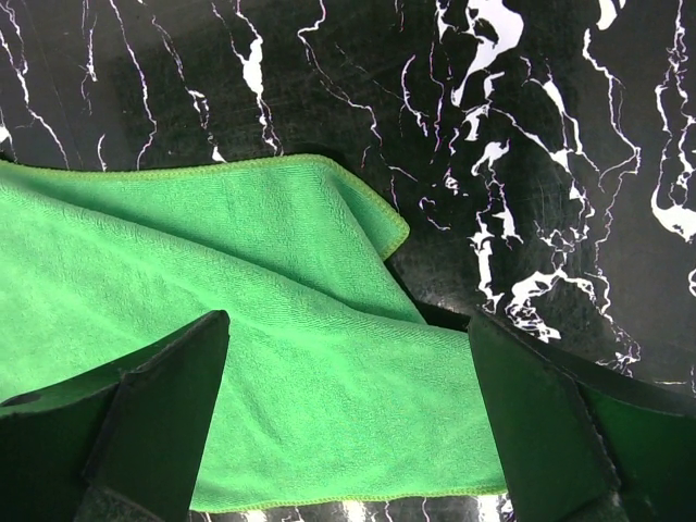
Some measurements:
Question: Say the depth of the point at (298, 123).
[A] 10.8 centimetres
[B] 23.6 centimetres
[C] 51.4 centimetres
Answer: [B]

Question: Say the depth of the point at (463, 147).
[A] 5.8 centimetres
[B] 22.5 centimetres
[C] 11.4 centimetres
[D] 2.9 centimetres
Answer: [B]

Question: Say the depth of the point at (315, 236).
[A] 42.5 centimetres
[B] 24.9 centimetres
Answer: [B]

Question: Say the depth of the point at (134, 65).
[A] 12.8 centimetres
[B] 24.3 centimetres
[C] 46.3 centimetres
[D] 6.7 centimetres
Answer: [B]

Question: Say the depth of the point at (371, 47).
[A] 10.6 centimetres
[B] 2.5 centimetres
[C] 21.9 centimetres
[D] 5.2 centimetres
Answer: [C]

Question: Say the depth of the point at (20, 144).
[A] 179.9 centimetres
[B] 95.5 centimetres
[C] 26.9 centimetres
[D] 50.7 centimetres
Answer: [C]

